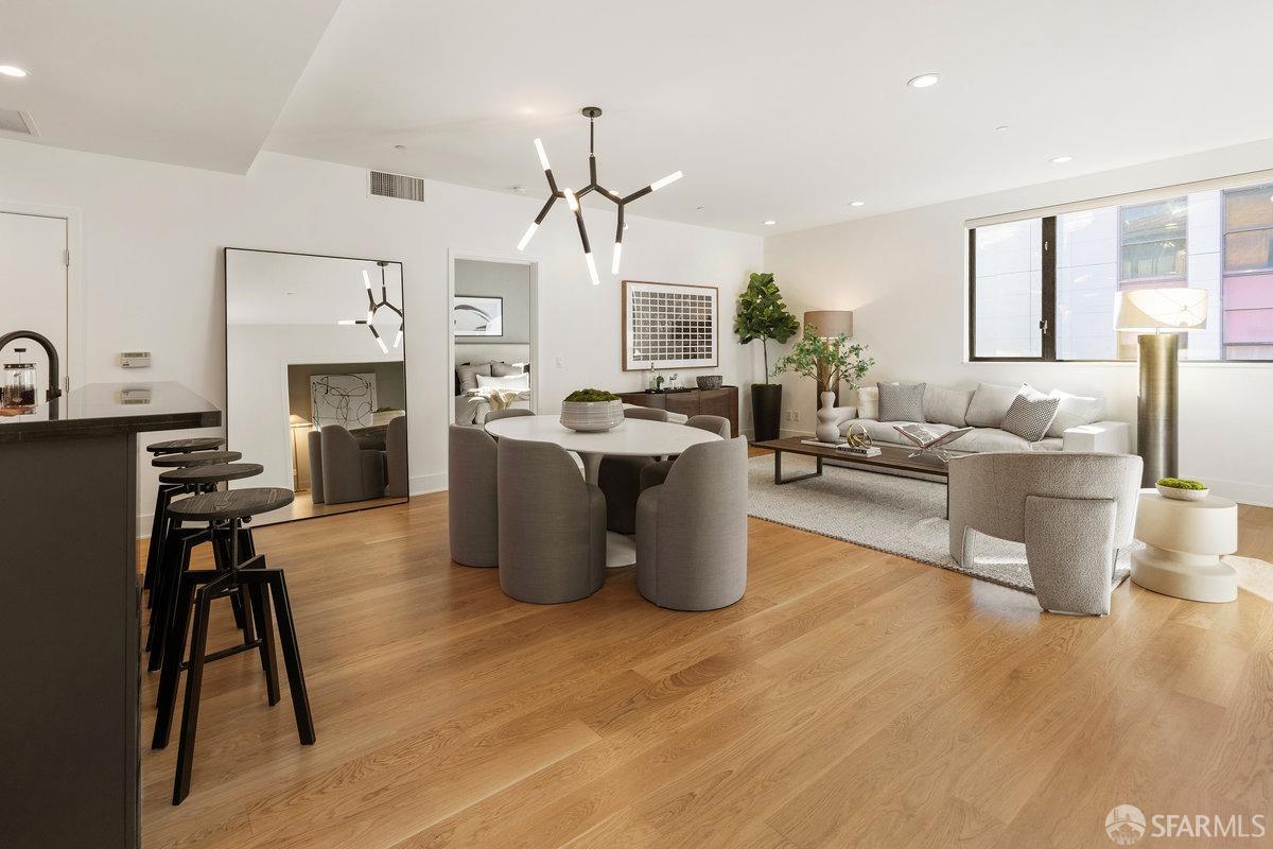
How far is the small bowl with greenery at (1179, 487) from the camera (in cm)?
295.7
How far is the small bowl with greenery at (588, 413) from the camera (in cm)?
345.3
